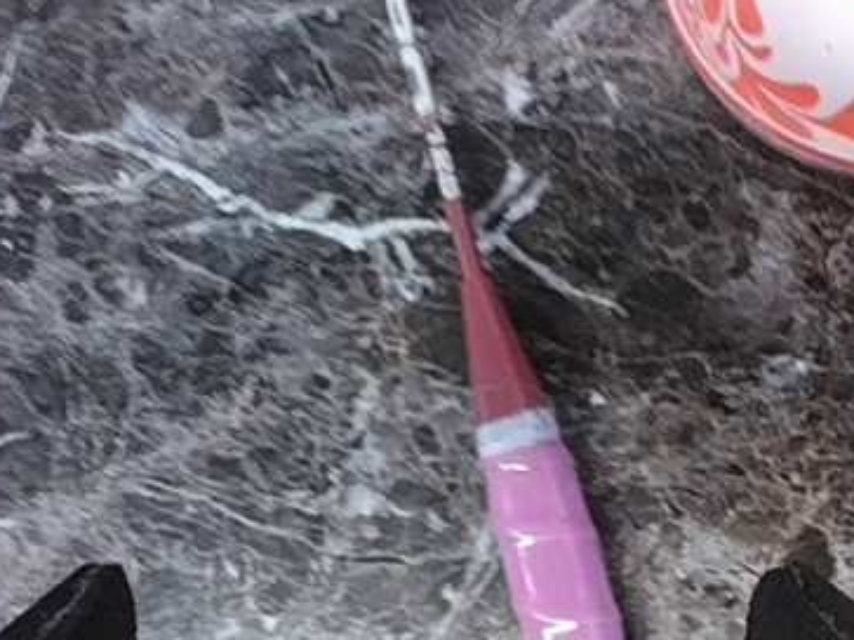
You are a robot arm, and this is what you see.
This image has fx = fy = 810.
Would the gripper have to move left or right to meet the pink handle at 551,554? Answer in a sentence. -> The pink handle at 551,554 is positioned to the gripper's right.
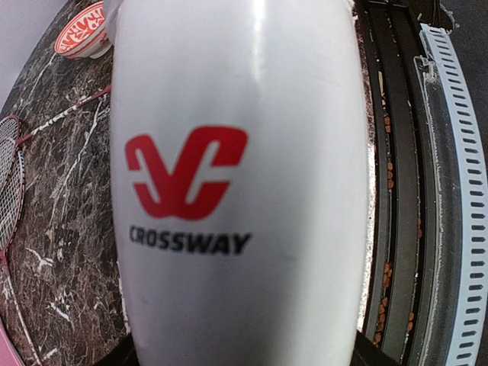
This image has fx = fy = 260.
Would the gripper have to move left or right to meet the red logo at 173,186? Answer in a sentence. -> The red logo at 173,186 is positioned to the gripper's left.
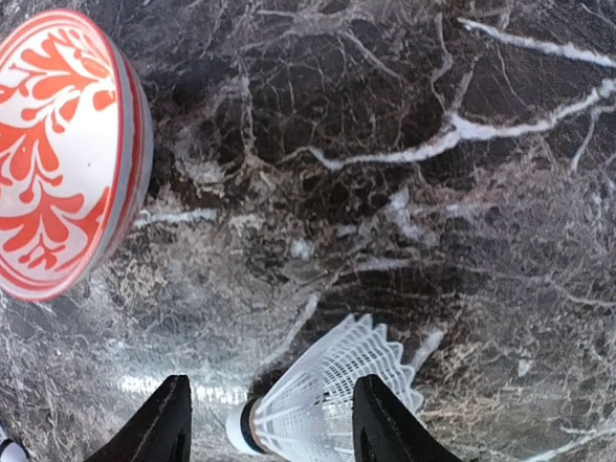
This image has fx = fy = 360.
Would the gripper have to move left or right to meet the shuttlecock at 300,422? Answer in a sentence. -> The shuttlecock at 300,422 is positioned to the gripper's right.
